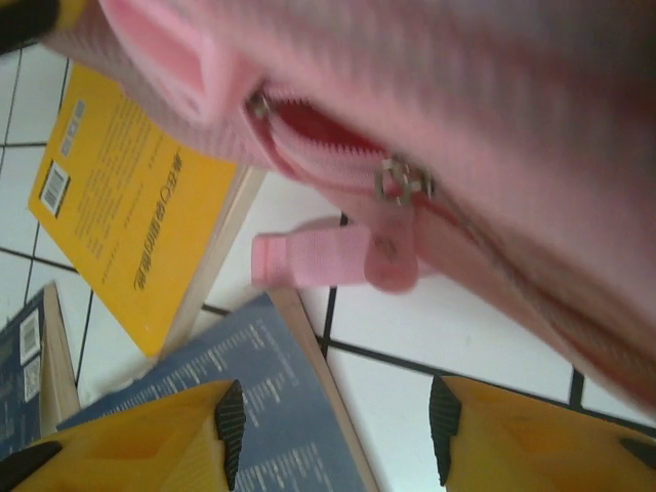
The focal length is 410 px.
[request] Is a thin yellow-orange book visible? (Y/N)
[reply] Y
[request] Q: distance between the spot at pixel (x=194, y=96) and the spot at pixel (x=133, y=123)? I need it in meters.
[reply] 0.228
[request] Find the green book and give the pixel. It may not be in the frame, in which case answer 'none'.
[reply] none
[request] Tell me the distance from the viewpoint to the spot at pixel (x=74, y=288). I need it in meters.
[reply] 0.305
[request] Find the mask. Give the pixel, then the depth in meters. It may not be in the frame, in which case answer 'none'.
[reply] none
